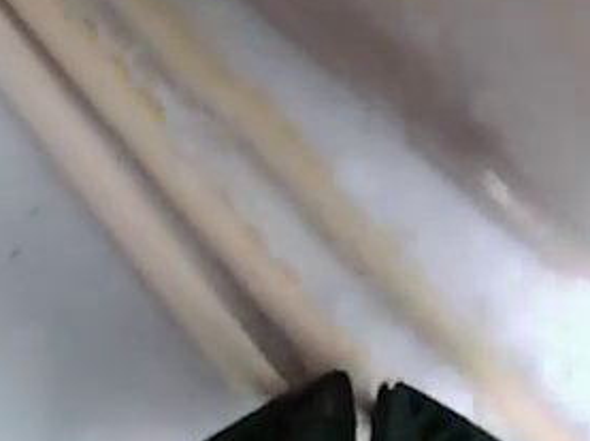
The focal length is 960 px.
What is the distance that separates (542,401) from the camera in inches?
6.20

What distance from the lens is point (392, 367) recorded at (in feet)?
0.48

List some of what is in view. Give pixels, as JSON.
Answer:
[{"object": "loose chopsticks", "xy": [94, 173]}]

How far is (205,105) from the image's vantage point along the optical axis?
0.472ft

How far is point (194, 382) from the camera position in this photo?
14.6 cm

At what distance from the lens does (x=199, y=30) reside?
0.14 m

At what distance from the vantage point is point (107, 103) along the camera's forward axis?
14.1cm
